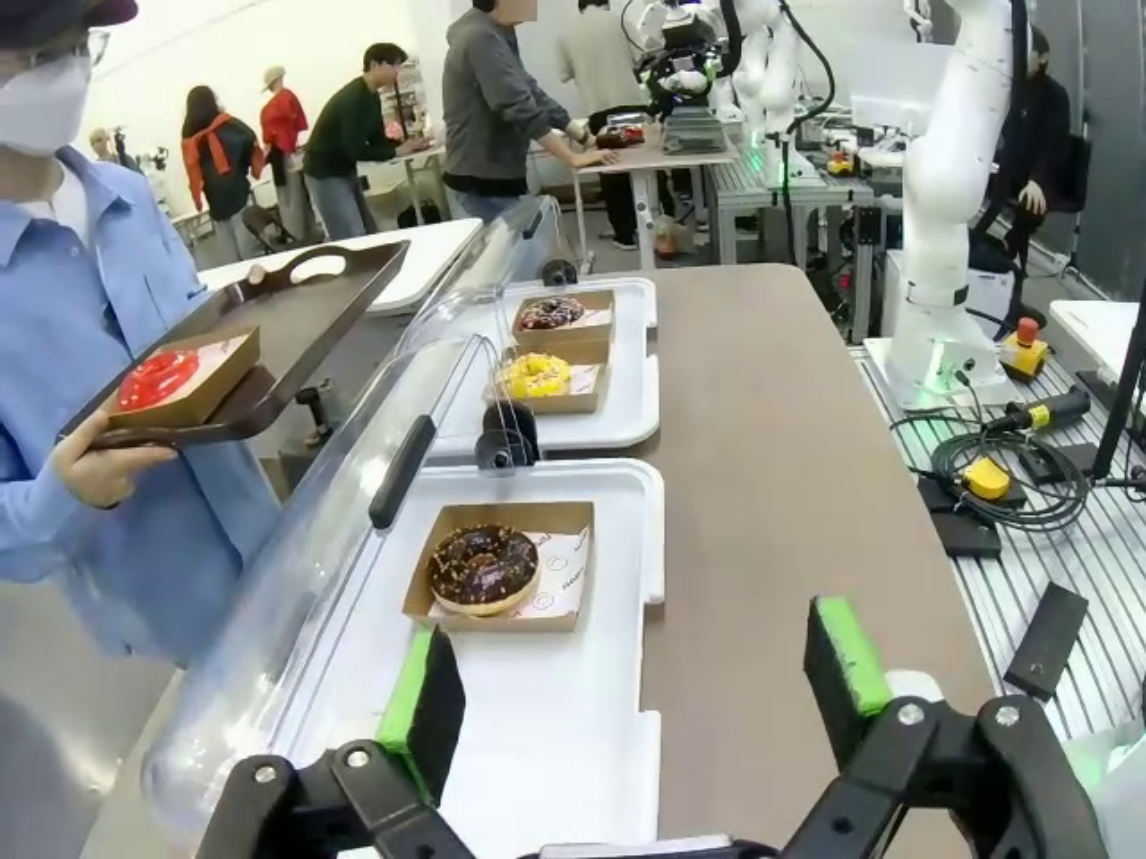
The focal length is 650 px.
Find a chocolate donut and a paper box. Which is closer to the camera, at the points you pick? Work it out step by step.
Chocolate donut: pixel (484, 568), depth ≈ 51.9 cm
Paper box: pixel (559, 527), depth ≈ 57.3 cm
Compare the depths: 51.9 < 57.3
Answer: chocolate donut
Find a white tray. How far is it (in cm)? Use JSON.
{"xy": [559, 750], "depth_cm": 39.9}
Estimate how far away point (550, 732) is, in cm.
41.2
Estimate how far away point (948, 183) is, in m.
0.74
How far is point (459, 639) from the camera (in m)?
0.49
